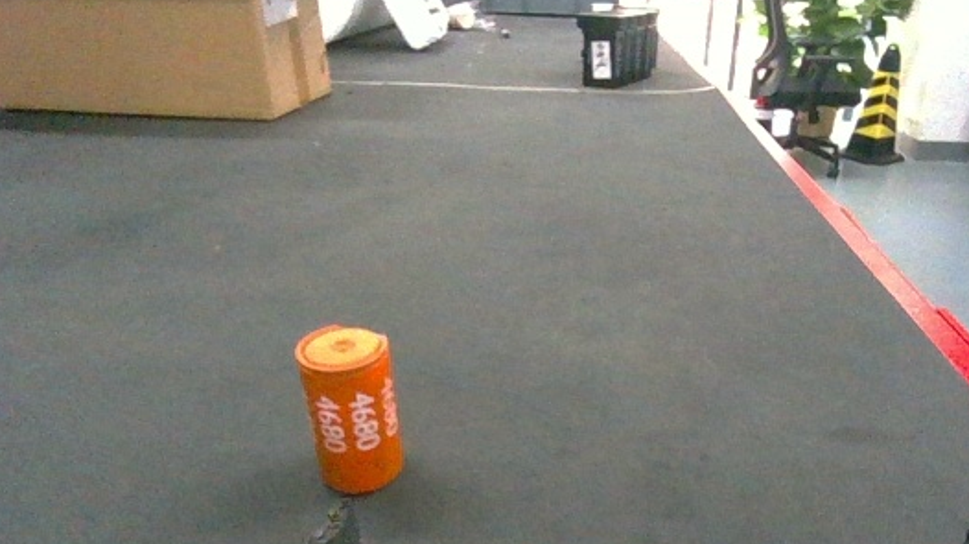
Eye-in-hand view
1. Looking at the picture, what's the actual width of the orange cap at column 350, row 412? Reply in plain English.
Something like 1.7 inches.
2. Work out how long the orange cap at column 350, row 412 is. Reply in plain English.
Approximately 3.5 inches.
